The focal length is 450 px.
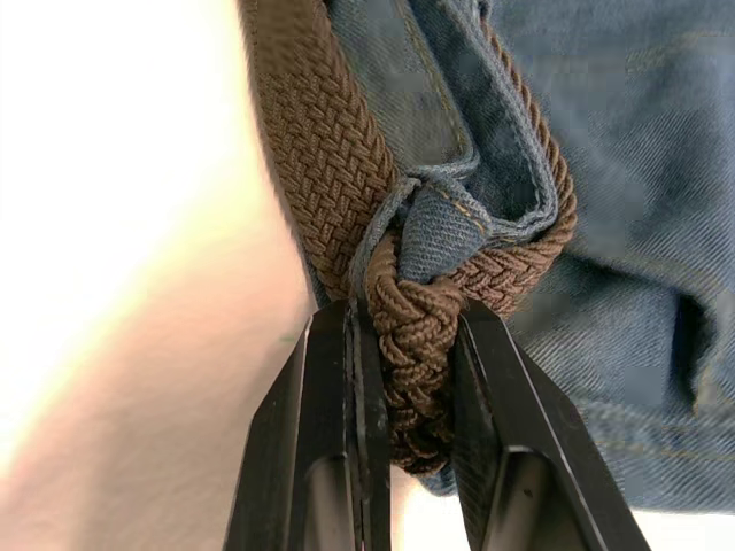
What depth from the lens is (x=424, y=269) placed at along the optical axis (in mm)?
82

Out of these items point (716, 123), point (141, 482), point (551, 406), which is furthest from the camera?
point (716, 123)

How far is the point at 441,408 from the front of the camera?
0.075 m

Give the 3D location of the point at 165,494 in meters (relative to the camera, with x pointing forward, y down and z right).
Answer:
(0.088, 0.045, -0.040)

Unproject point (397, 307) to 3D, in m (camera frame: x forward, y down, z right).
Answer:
(0.075, 0.006, 0.005)

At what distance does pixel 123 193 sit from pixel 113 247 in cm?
1.5

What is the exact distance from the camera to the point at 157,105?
0.124m

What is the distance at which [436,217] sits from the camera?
8.4 cm

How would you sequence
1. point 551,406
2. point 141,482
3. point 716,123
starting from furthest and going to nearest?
1. point 716,123
2. point 141,482
3. point 551,406

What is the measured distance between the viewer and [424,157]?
0.111m

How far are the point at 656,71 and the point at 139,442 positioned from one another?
0.567 feet

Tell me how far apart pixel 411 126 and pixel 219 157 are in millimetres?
51

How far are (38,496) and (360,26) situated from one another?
0.134 meters

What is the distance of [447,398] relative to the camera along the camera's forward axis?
7.5 cm

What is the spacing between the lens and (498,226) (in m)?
0.089

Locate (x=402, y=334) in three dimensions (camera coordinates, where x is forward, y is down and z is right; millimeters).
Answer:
(73, 11, 6)

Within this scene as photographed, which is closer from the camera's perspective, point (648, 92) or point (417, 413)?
point (417, 413)

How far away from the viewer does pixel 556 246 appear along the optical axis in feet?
0.306

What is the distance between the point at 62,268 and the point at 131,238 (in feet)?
0.052

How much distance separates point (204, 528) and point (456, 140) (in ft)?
0.329

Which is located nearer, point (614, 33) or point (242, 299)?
point (242, 299)

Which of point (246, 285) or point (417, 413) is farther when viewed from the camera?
point (246, 285)

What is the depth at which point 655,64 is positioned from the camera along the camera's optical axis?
0.140 meters
